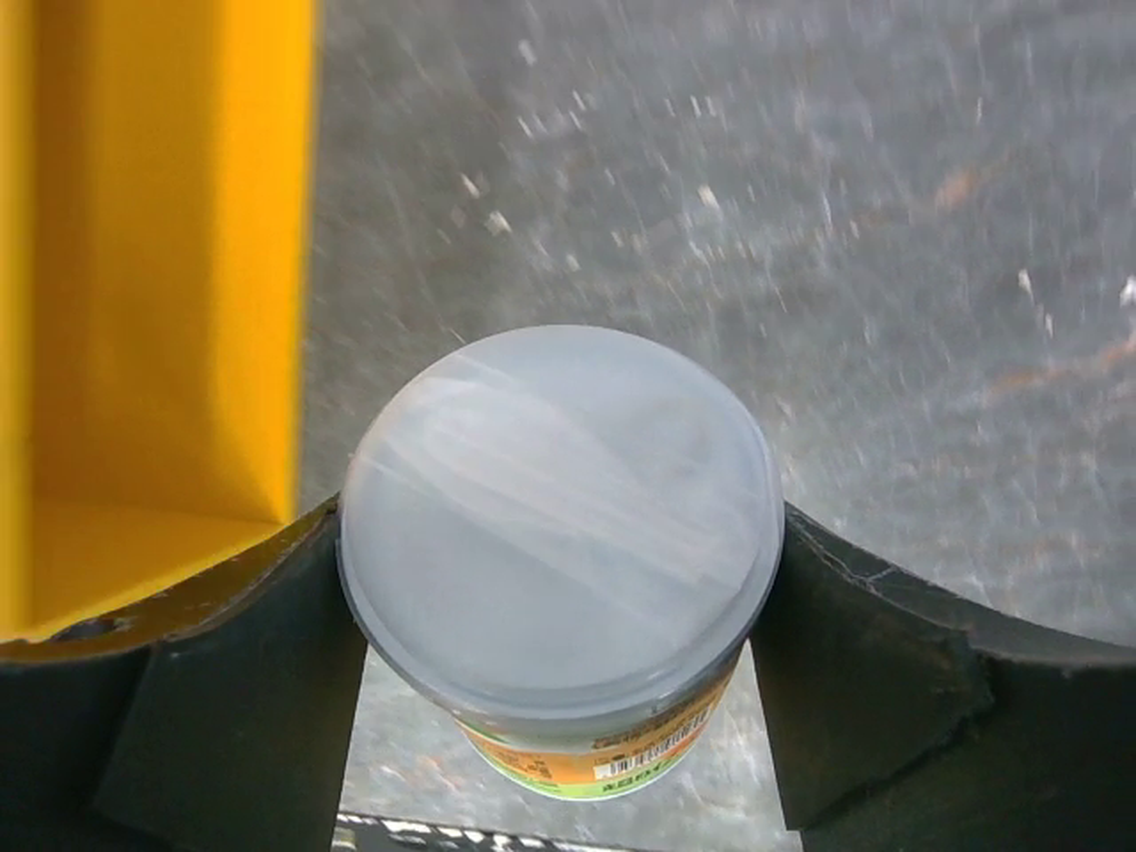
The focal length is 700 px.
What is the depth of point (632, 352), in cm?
13.0
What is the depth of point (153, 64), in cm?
38.3
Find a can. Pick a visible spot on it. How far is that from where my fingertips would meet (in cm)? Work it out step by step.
Where the fingertips would meet: pixel (559, 506), depth: about 14.9 cm
Can: pixel (560, 515), depth: about 11.2 cm
Forward = object depth - fingertip depth = 11.2 - 14.9 = -3.7 cm
Right of the fingertips: about 0.1 cm
Down from the fingertips: about -0.3 cm
Straight-line distance = sqrt(forward^2 + right^2 + down^2) = sqrt((-3.7)^2 + 0.1^2 + (-0.3)^2) = 3.7 cm
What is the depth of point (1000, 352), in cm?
34.2
